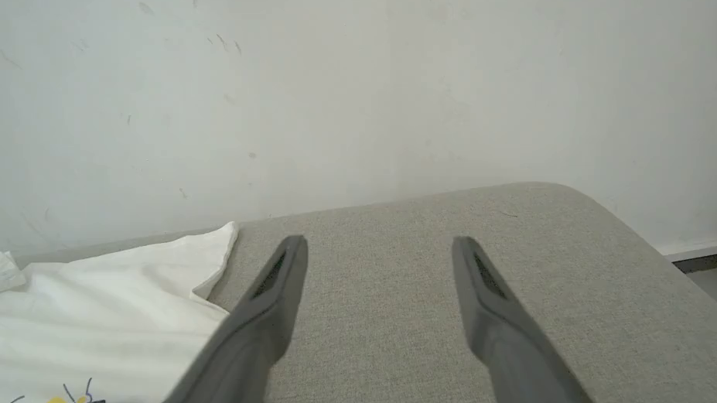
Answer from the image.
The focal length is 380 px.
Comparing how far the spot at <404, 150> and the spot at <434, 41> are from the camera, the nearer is the spot at <434, 41>.
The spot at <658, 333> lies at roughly 277 millimeters from the camera.
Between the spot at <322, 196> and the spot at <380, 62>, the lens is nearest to the spot at <380, 62>.
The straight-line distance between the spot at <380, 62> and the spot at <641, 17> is 371 millimeters.
